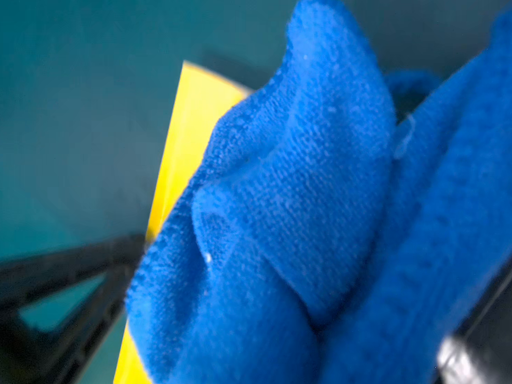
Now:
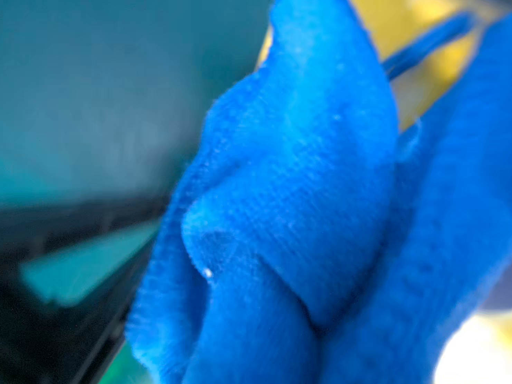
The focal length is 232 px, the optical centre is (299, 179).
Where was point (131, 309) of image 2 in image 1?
moved
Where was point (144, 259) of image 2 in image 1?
moved
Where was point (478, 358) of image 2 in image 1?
out of view
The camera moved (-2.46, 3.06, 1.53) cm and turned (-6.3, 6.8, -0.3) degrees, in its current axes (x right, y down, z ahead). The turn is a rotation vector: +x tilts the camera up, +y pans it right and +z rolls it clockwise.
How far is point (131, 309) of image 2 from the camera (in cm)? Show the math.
Match in image 1: it moved, so can't triangulate
Depth by eye ≈ 7.3 cm
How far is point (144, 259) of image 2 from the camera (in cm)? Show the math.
Match in image 1: it moved, so can't triangulate
Depth by eye ≈ 8.1 cm
